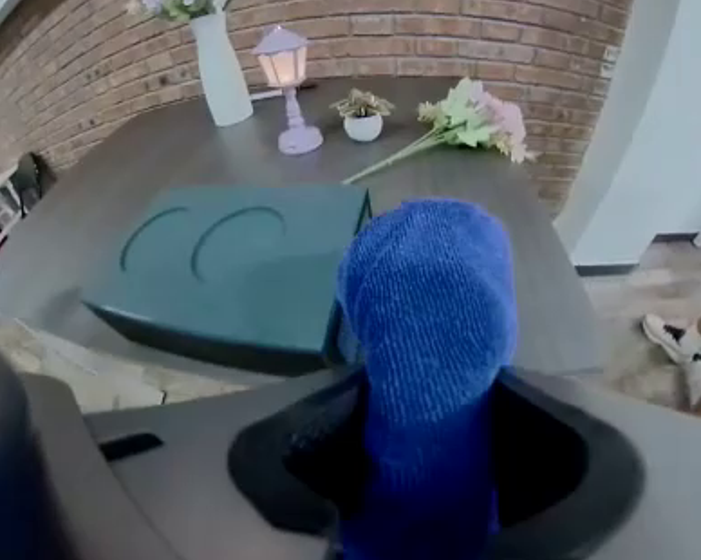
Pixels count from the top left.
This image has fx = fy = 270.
Find the depth of the cloth located at [427, 367]. (in meters)
=> 0.089m
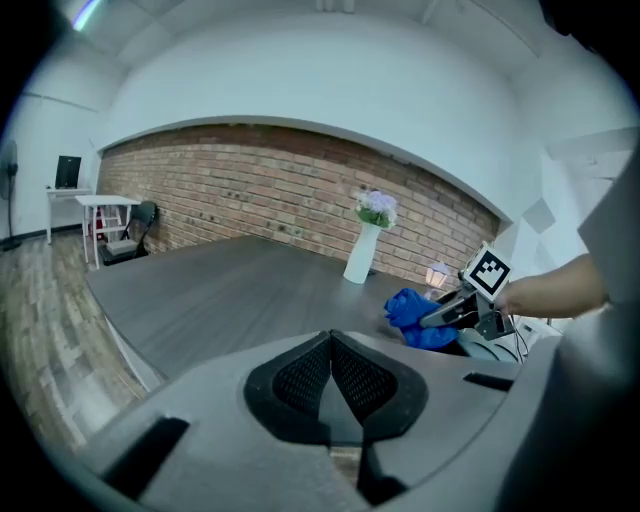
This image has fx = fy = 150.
Find the depth of the spot at [288, 175]. (in meters)
=> 0.794m
